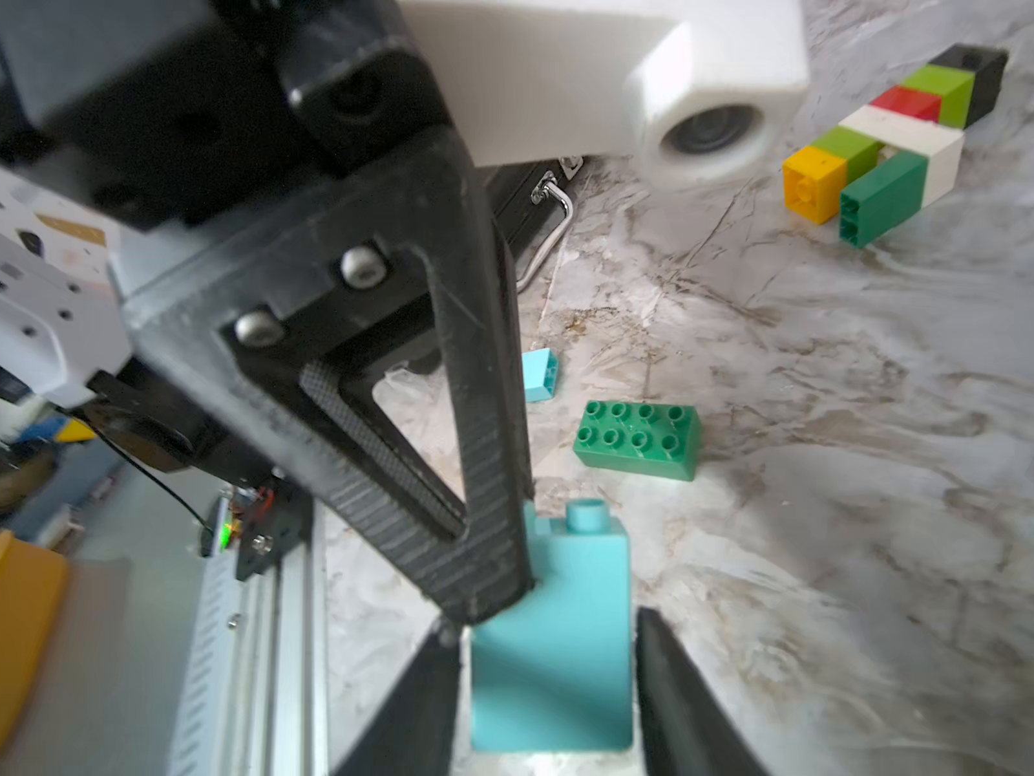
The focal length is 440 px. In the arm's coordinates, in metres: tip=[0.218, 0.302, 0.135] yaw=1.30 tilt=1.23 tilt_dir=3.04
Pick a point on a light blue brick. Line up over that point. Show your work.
Light blue brick: pixel (552, 653)
Going straight down, the gripper lands at: (552, 634)
Gap right in the picture ≈ 0.005 m
Gap up in the picture ≈ -0.006 m
Picture right, in the arm's axes = (cos(yaw), sin(yaw)) = (cos(1.30), sin(1.30)) = (0.267, 0.964)
Picture up, in the arm's axes = (-sin(yaw), cos(yaw)) = (-0.964, 0.267)
Move = gap right × picture right + gap up × picture up = 0.005 × (0.267, 0.964) + (-0.006) × (-0.964, 0.267) = (0.007, 0.003) m
Target = tip + move = (0.218, 0.302) + (0.007, 0.003) = (0.225, 0.305) m
Distance to move = √(0.007² + 0.003²) = 0.008 m
Lined up already (within 0.02 m)? 0.008 < 0.02, so yes
